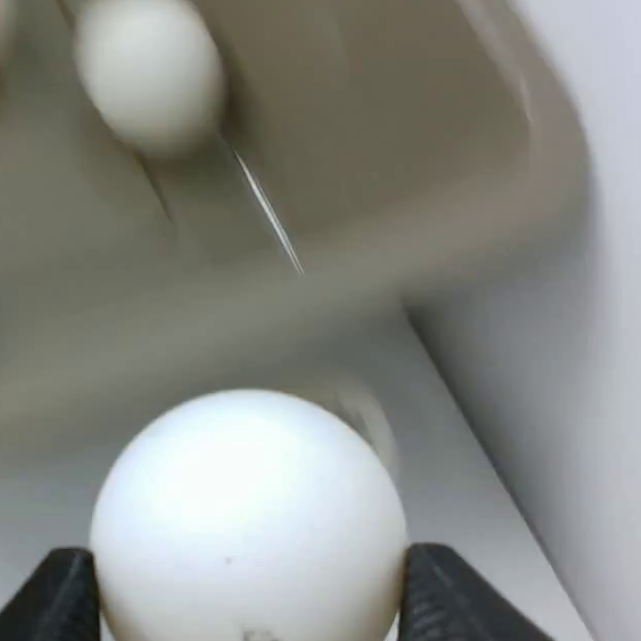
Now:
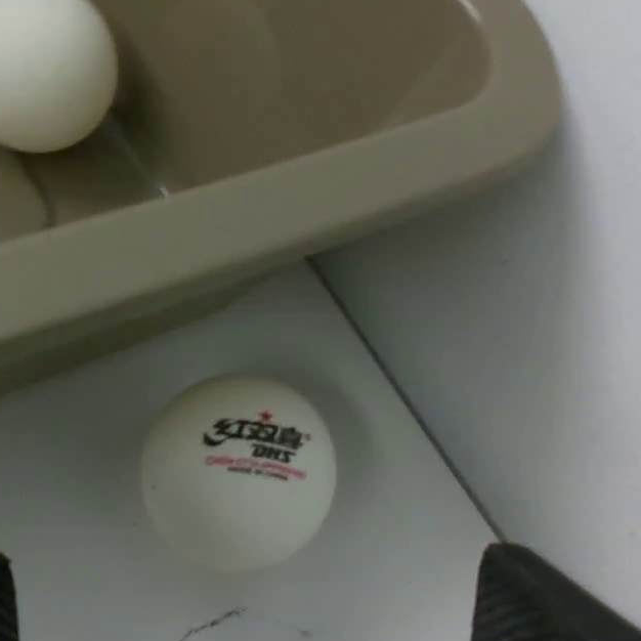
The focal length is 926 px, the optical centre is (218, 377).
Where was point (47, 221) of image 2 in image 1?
[159, 212]
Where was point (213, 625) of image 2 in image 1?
hidden
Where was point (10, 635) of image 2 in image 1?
on the gripper
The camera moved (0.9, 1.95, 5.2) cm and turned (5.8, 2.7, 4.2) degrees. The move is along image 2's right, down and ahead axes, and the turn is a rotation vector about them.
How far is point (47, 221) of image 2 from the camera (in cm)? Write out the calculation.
Match in image 1: (159, 212)
Lens distortion: small
Corrected for the turn = (159, 212) rotated by (-5.8, -2.7, -4.2) degrees = (108, 313)
Disparity in y = 313 − 221 = 92 px
Pixels from centre = 313 − 377 = -64 px
Depth = (focal length × move down − pixels from centre × move ahead) ÷ disparity = (926 × 1.95 − (-64) × 5.2) ÷ 92 = (1805.7 − (-332.8)) ÷ 92 = 2138.5 ÷ 92 = 23.2 cm
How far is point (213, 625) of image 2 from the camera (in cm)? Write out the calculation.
Match in image 1: hidden, so can't triangulate
Depth by eye ≈ 19.7 cm
